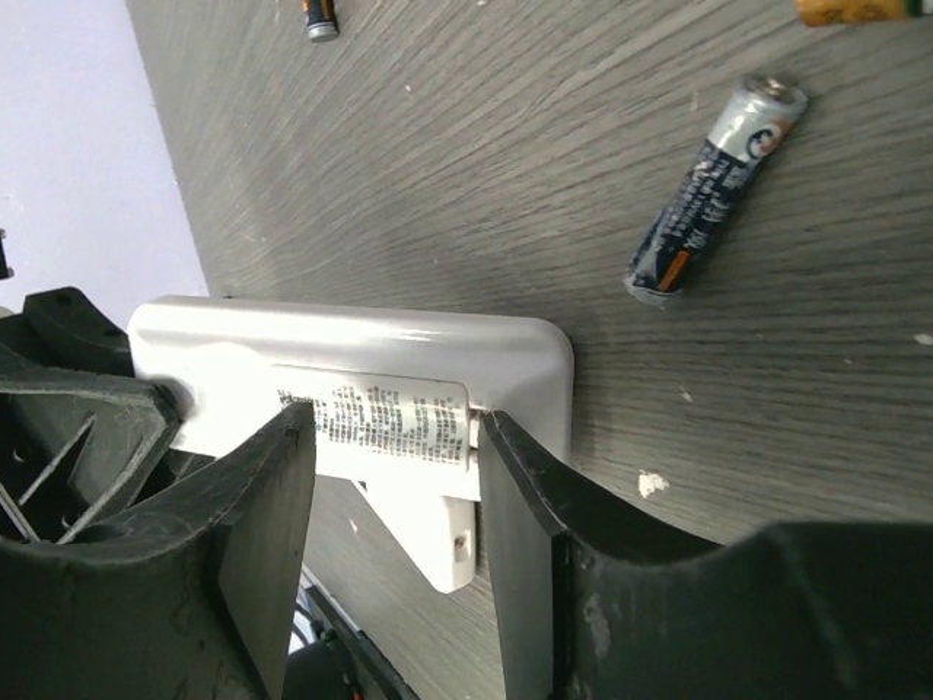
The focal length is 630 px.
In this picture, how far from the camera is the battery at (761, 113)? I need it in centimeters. roughly 9.0 centimeters
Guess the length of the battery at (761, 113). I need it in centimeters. roughly 4.1 centimeters
